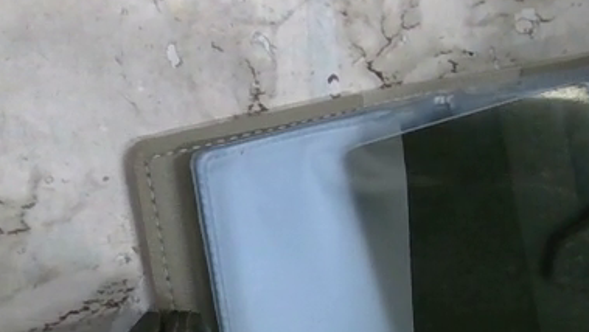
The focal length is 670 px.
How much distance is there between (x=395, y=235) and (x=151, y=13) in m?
0.075

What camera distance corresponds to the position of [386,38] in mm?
168

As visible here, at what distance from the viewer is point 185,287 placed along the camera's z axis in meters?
0.149

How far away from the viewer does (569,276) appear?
164 millimetres

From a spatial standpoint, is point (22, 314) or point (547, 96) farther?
point (547, 96)

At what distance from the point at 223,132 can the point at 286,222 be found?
0.025m

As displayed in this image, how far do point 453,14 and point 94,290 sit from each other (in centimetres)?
11.0

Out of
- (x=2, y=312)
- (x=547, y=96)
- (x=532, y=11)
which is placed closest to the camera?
(x=2, y=312)

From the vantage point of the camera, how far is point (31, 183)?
129 mm

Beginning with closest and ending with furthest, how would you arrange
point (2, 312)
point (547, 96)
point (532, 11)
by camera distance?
point (2, 312) < point (547, 96) < point (532, 11)

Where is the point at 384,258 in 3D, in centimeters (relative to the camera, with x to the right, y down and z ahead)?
(2.1, 2.2, 16.3)

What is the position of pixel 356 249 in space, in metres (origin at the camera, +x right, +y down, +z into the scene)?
(0.014, 0.020, 0.160)

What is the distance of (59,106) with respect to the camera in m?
0.130

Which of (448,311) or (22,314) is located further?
(448,311)

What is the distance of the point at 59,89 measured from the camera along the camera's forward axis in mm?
130

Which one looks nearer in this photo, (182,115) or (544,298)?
(182,115)

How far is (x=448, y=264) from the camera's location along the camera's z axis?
166mm

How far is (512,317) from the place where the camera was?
16.9cm

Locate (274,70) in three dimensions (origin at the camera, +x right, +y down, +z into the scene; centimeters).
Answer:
(-0.5, -2.1, 15.4)

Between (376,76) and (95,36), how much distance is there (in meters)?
0.069

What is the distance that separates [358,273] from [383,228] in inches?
0.47

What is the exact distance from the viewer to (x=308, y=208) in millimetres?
155

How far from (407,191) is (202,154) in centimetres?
5.0
